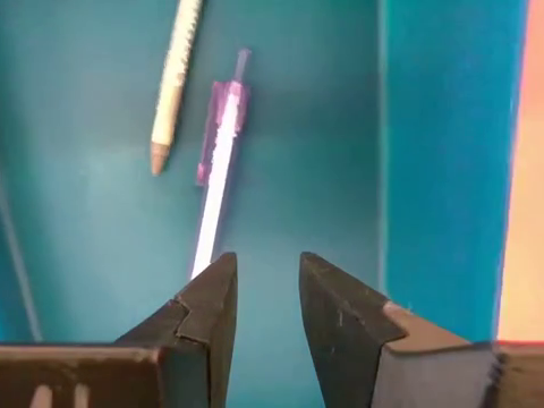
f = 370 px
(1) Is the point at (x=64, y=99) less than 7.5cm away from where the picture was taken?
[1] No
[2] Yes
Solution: 1
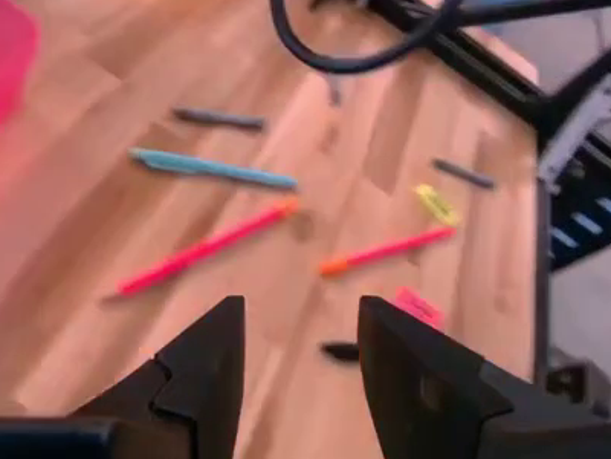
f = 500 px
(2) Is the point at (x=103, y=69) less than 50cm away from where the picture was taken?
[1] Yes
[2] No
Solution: 1
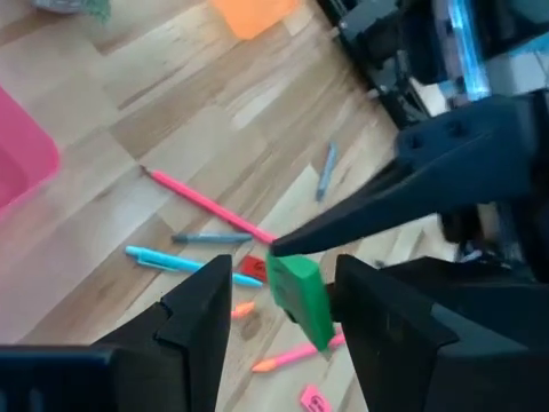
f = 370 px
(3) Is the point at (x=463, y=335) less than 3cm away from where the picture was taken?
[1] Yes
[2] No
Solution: 2
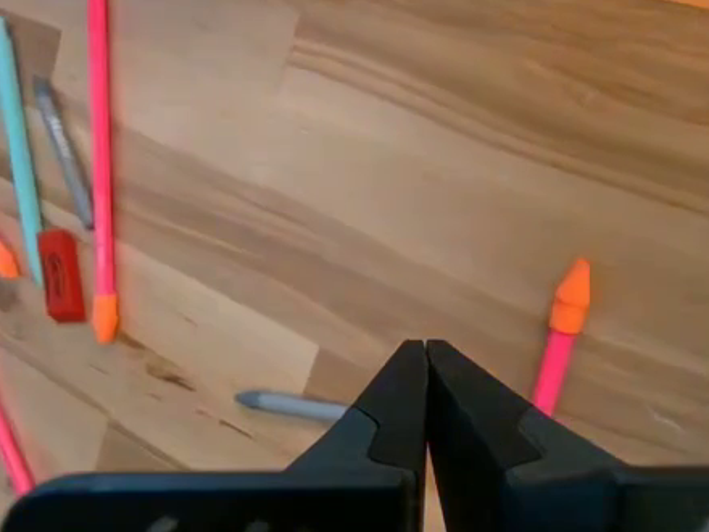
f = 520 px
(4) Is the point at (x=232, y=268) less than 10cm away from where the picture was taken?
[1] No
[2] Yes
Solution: 1
